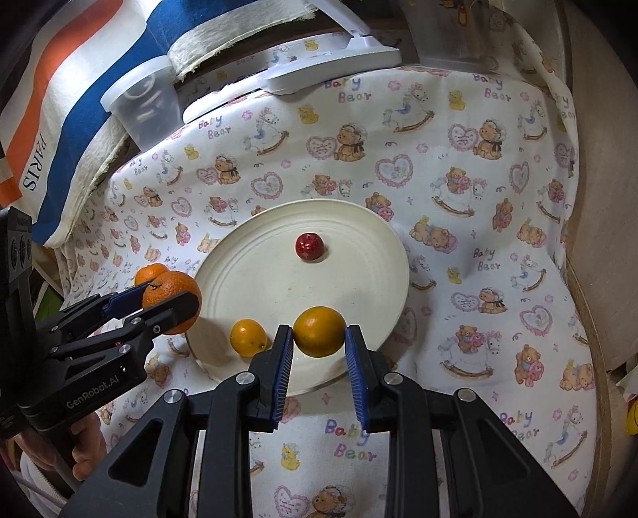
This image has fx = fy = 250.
How long would a straight line from the small yellow fruit at 319,330 to the surface at 515,234 be (centimetres)?
Answer:
22.8 centimeters.
How long would a straight line from the surface at 307,136 to the surface at 338,165 be (centimetres)?
Answer:
4.0 centimeters.
How long would a straight line from the surface at 292,118 to the surface at 229,148 be (centimetres)?
Answer:
7.2 centimeters.
How long would a straight line from the surface at 322,205 to the surface at 222,109 be (centimetres)?
Answer:
14.6 centimeters.
For this image, determine the depth of the small yellow fruit at 319,330. In centimetres, please.
Answer:
11.5 centimeters.
From the camera, how far is the surface at 292,118 (centimetres)?
Answer:
18.4 centimeters.
I'd like the distance from the camera to the surface at 307,136. In centimetres, please.
Answer:
19.7 centimeters.
Estimate the distance from the camera to the surface at 322,205. In centimetres, please.
Answer:
24.2 centimeters.
